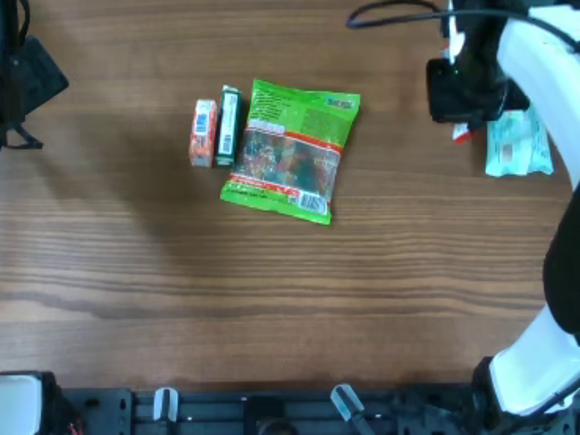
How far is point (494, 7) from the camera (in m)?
0.606
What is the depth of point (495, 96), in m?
0.745
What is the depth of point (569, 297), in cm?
48.8
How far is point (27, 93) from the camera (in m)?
0.747
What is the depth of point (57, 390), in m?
0.709
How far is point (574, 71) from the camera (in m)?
0.529
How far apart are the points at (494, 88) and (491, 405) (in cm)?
31.1
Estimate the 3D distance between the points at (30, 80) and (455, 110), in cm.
45.0
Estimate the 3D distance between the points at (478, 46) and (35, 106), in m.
0.442
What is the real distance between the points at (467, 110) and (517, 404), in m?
0.298
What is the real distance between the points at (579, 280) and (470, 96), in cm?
31.0
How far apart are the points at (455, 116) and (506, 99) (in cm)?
5.6
